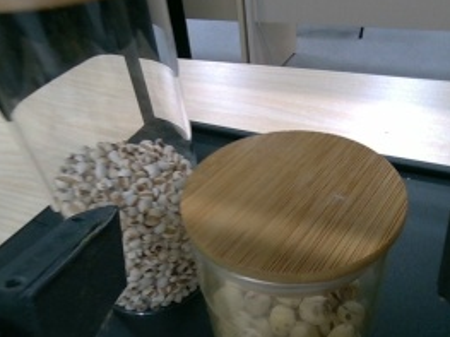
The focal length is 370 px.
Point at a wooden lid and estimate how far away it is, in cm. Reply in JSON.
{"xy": [295, 202], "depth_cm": 12.4}
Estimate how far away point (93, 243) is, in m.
0.079
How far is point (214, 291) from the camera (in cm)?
12.2
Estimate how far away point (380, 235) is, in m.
0.111
